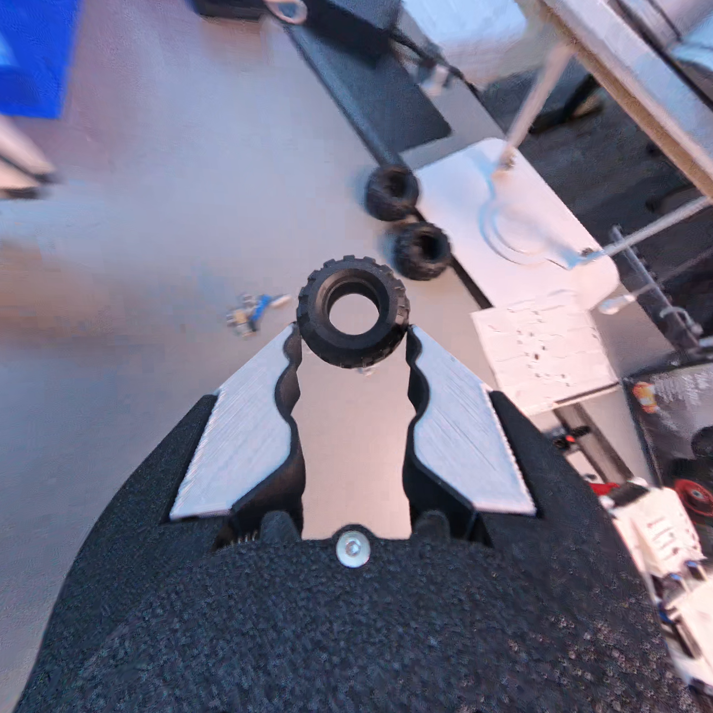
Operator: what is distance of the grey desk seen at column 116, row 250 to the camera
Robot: Roughly 0.243 meters
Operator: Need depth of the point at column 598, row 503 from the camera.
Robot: Roughly 0.063 meters
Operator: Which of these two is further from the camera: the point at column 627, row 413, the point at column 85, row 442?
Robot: The point at column 627, row 413
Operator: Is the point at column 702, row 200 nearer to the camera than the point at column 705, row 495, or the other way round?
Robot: The point at column 702, row 200
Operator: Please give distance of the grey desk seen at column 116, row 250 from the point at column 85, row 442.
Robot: Roughly 0.150 meters
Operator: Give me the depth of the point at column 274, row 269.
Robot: Roughly 0.264 meters
